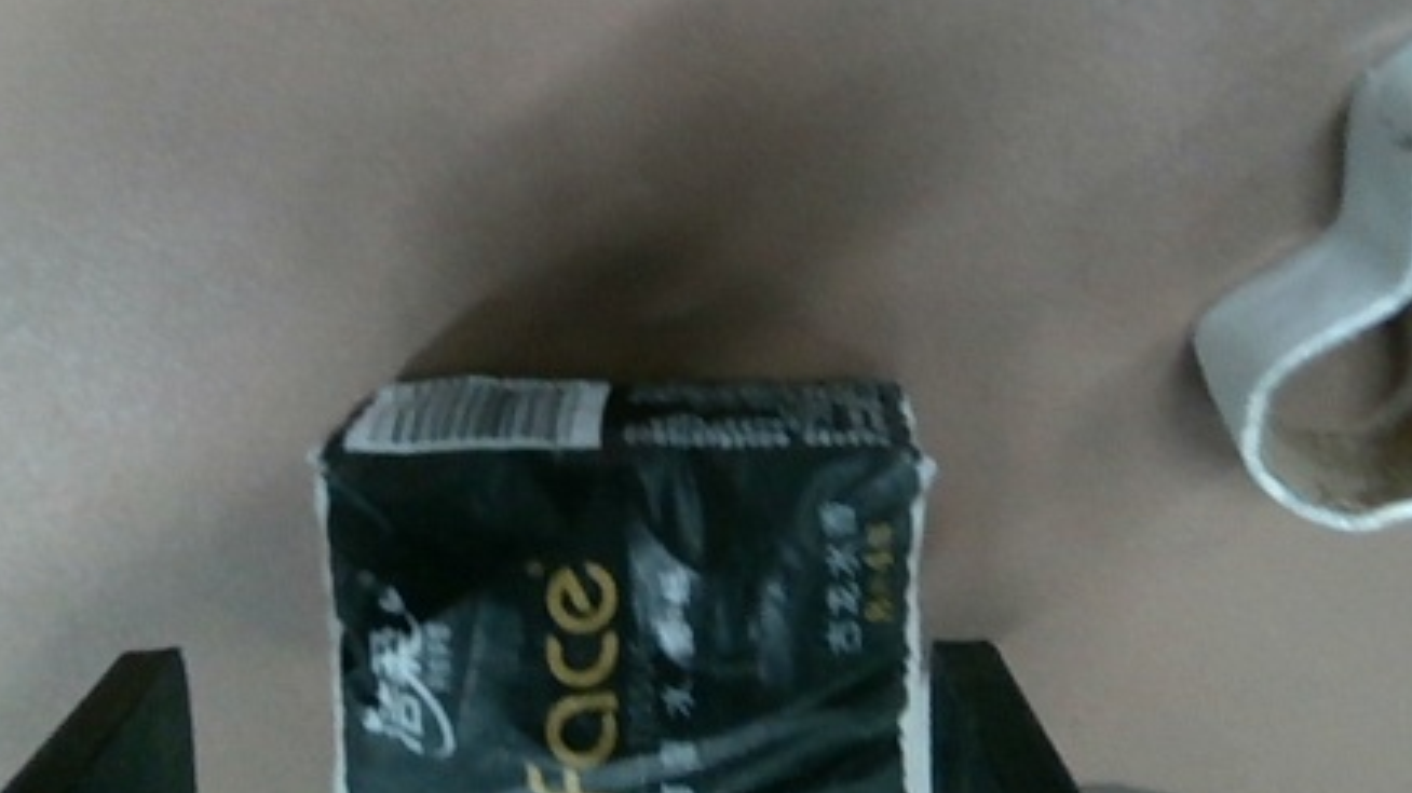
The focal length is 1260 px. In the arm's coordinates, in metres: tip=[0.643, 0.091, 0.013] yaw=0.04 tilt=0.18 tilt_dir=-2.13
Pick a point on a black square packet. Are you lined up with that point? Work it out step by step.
Black square packet: pixel (623, 603)
Spot straight below the gripper: (563, 668)
Offset right in the picture ≈ 0.009 m
Offset up in the picture ≈ 0.017 m
Picture right, in the arm's axes = (cos(yaw), sin(yaw)) = (cos(0.04), sin(0.04)) = (0.999, 0.040)
Picture up, in the arm's axes = (-sin(yaw), cos(yaw)) = (-0.040, 0.999)
Move = offset right × picture right + offset up × picture up = 0.009 × (0.999, 0.040) + 0.017 × (-0.040, 0.999) = (0.008, 0.017) m
Target = tip + move = (0.643, 0.091) + (0.008, 0.017) = (0.651, 0.108) m
Length of the move = √(0.008² + 0.017²) = 0.019 m
Lined up (within 0.02 m)? 0.019 < 0.02, so yes
